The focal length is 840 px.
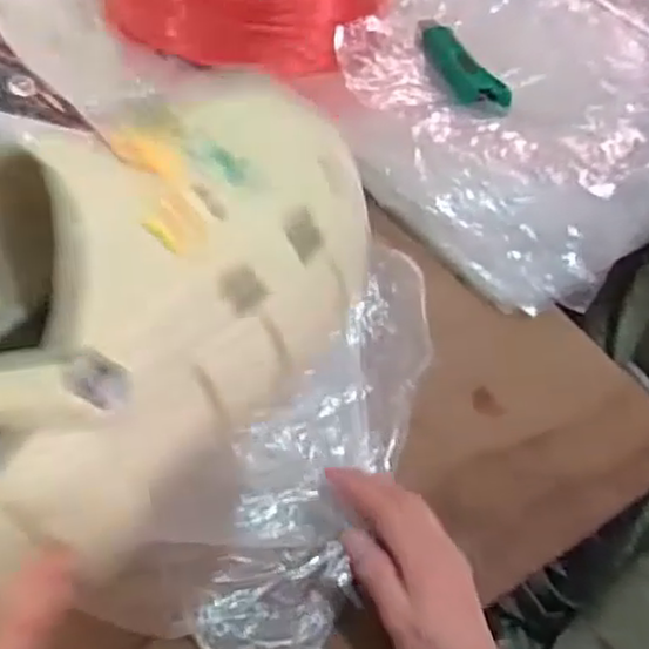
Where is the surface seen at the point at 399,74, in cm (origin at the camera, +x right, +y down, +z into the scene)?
(6.6, -22.3, 77.0)

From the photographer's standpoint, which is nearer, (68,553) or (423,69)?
(68,553)

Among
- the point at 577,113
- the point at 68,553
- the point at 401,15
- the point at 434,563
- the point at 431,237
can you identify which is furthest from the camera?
the point at 401,15

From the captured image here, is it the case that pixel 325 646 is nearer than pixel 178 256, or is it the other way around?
pixel 178 256

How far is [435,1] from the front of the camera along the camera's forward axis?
851 mm

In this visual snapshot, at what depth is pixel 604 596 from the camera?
0.810 m

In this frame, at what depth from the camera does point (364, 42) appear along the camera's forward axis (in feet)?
2.446

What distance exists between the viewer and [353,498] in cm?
49.8

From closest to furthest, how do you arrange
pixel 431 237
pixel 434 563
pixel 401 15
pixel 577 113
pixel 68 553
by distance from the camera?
pixel 68 553 → pixel 434 563 → pixel 431 237 → pixel 577 113 → pixel 401 15

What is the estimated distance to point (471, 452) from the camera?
59.9cm

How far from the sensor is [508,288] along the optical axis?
0.655m

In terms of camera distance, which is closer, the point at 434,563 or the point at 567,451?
the point at 434,563

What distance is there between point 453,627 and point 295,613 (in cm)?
9.4

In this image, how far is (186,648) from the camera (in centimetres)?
48.4

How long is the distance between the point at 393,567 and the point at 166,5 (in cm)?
58.2

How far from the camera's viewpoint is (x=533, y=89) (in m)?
0.784

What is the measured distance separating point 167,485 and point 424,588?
0.193 metres

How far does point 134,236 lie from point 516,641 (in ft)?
2.413

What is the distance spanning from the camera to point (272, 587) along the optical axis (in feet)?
1.653

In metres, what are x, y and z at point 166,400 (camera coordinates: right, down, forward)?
(-0.058, 0.028, 0.301)

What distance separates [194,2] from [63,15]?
0.122 meters

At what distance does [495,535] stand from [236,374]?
306 millimetres

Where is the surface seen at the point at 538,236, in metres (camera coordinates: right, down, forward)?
(0.164, -0.067, 0.667)
